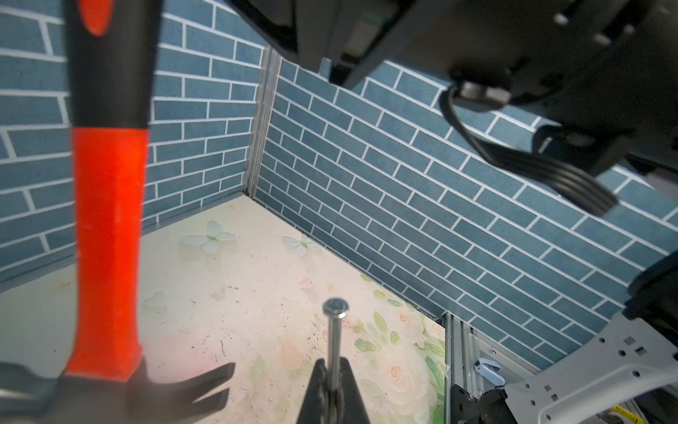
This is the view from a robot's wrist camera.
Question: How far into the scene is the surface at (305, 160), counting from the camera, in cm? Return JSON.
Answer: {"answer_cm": 68.5}

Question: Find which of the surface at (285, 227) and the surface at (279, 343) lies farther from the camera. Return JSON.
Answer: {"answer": "surface at (285, 227)"}

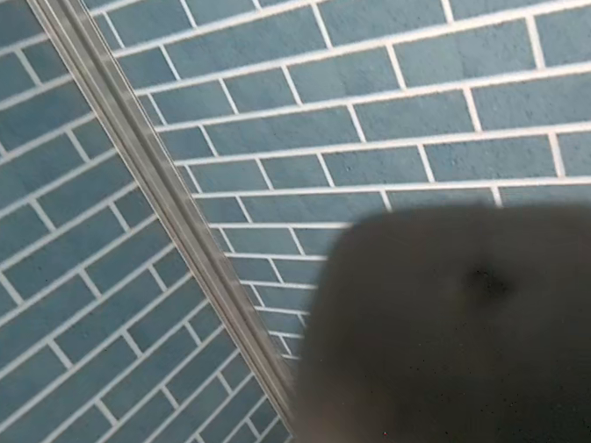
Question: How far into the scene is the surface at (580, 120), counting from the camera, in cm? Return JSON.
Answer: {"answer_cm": 39.9}

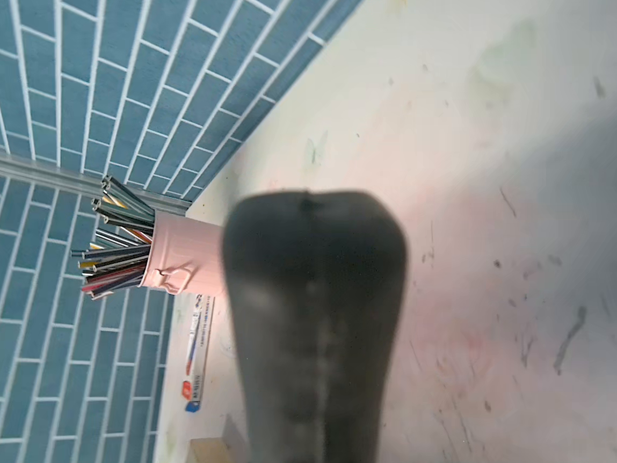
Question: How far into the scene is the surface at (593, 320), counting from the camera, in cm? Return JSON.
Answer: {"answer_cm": 15.3}

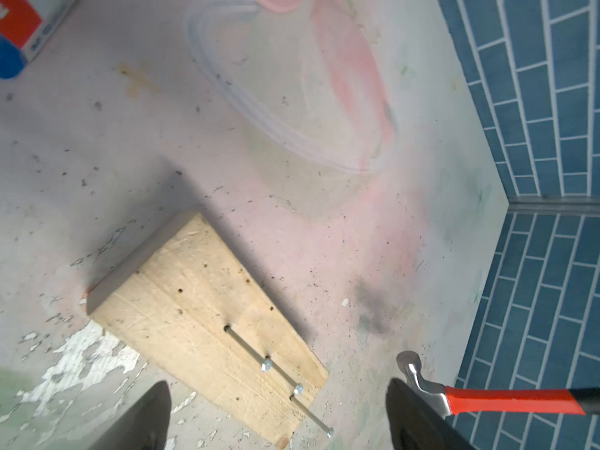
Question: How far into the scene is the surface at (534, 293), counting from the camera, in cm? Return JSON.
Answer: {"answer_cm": 66.4}

